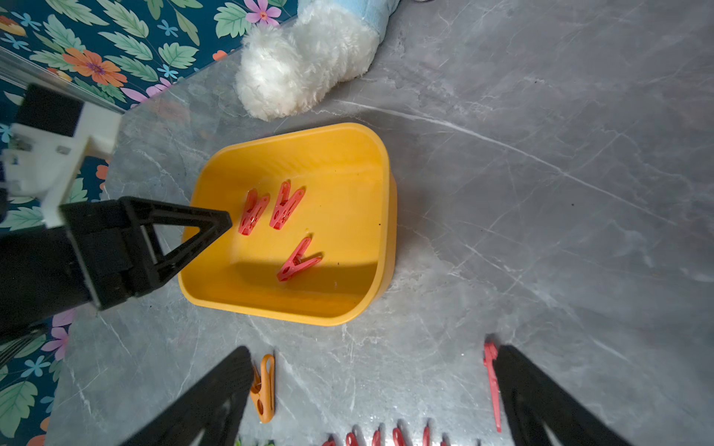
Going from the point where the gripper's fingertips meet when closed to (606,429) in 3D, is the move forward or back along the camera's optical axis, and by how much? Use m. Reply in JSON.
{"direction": "back", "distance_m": 0.037}

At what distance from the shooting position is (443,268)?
0.23 metres

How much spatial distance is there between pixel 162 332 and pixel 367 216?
1.137 ft

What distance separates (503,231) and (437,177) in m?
0.08

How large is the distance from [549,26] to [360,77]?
0.20m

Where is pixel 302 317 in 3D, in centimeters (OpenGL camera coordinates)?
(-5.0, -7.4, -20.0)

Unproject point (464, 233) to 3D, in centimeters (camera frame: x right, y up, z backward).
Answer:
(9.1, -1.3, -23.1)

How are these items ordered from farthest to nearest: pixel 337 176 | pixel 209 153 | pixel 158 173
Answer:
1. pixel 158 173
2. pixel 209 153
3. pixel 337 176

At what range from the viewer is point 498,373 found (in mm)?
90

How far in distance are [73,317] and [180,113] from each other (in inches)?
16.04

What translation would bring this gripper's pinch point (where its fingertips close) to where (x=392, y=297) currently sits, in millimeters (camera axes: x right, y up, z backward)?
(26, -20, -146)

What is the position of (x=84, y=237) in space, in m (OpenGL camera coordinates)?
(-0.166, -0.011, -0.147)

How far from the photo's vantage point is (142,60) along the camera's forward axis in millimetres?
485

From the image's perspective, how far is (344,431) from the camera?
23.1cm

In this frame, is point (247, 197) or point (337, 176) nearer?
point (337, 176)

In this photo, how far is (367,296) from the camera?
183 mm

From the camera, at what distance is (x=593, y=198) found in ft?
0.65

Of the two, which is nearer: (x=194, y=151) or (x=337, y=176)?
(x=337, y=176)

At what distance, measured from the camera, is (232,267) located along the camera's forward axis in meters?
0.32

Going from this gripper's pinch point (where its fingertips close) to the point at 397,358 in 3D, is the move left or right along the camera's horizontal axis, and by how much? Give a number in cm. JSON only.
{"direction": "right", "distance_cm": 2.8}

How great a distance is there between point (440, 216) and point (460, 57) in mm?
167

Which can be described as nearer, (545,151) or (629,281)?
(629,281)

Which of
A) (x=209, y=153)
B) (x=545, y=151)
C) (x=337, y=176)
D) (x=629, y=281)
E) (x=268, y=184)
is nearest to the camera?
(x=629, y=281)

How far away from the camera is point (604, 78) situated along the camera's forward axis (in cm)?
21.5

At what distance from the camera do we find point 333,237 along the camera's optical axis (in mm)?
279

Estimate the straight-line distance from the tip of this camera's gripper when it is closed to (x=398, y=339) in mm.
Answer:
149

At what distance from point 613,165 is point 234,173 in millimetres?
375
